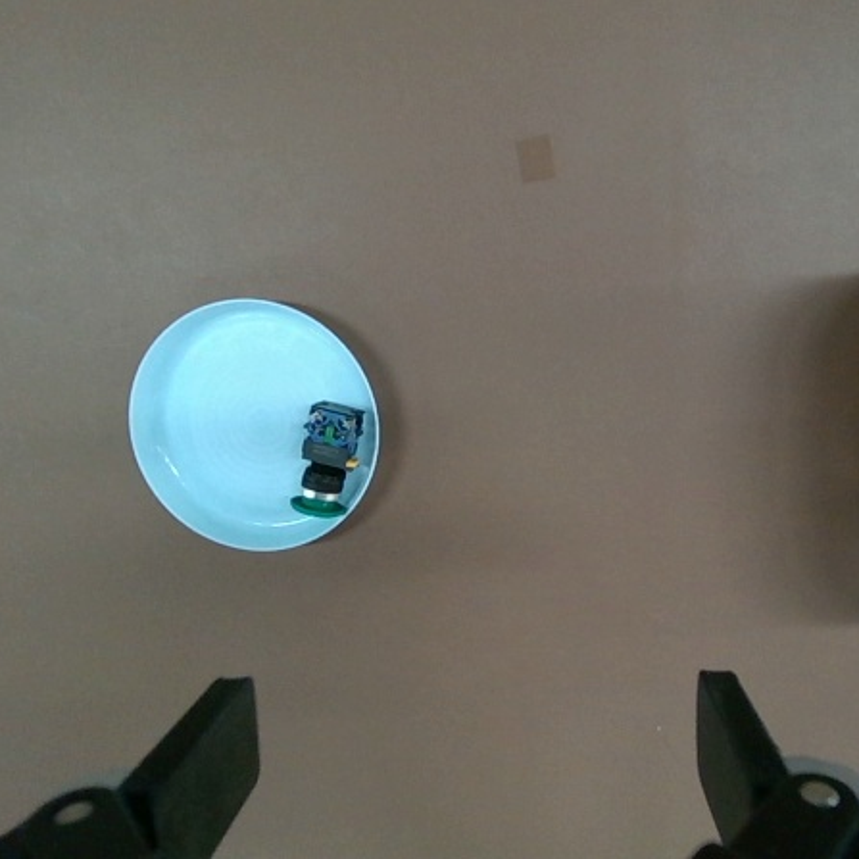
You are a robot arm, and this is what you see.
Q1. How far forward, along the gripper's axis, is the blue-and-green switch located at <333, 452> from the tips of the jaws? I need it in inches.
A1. 14.1 in

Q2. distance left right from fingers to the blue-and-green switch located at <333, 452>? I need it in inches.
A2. left: 5.0 in

